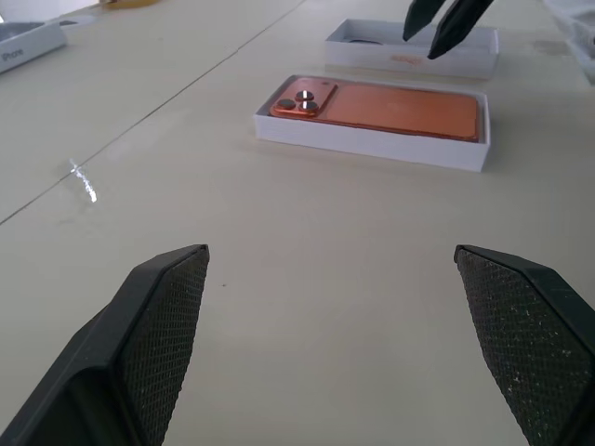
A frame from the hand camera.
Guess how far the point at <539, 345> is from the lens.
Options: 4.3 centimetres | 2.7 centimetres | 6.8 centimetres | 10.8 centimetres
6.8 centimetres
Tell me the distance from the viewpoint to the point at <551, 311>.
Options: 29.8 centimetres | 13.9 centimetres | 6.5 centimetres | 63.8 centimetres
6.5 centimetres
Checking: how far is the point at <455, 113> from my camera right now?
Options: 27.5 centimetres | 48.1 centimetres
27.5 centimetres
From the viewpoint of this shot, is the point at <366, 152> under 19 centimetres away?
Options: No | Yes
No
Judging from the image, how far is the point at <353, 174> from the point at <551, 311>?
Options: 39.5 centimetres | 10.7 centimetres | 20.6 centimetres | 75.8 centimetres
20.6 centimetres
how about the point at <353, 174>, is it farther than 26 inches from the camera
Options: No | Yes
No
